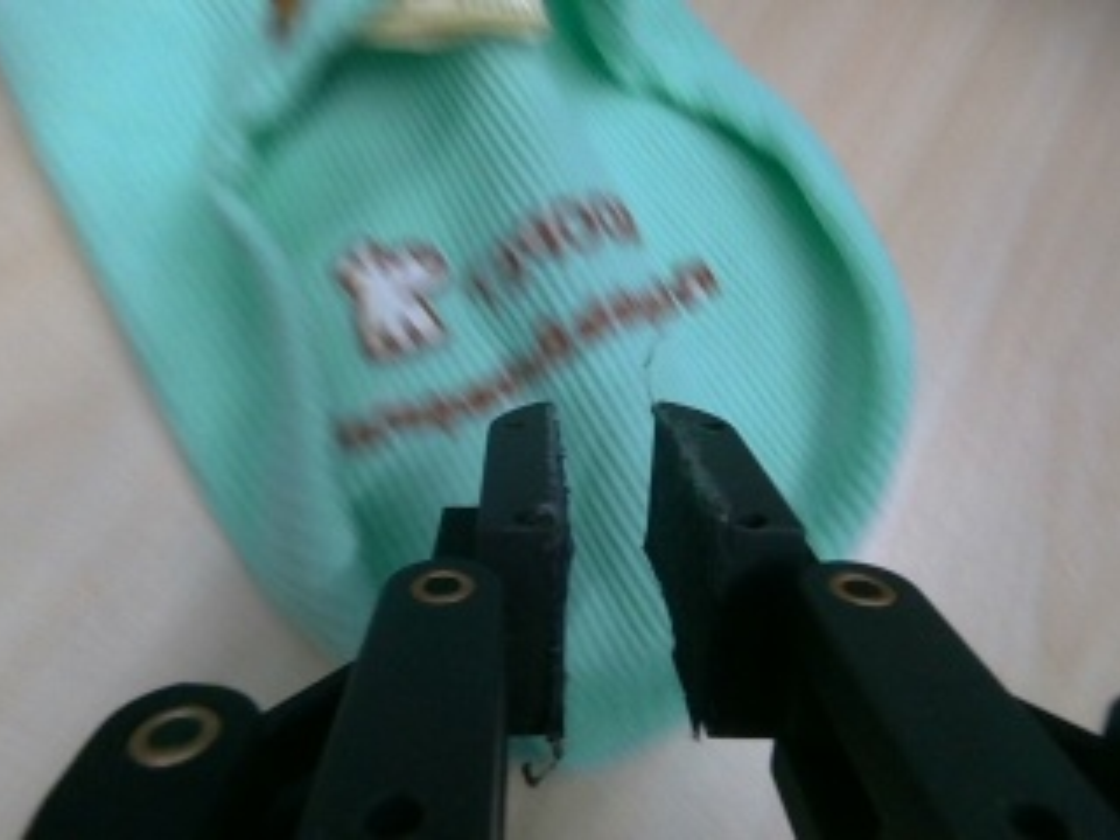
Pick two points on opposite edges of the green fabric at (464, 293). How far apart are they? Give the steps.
True size ≈ 13.3 cm
Endpoints: (180, 435), (803, 124)
Apparent size = √((803 − 180)² + (435 − 124)²) = 696 px
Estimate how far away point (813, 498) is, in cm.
12.7
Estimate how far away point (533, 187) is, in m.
0.12
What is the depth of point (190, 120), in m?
0.13
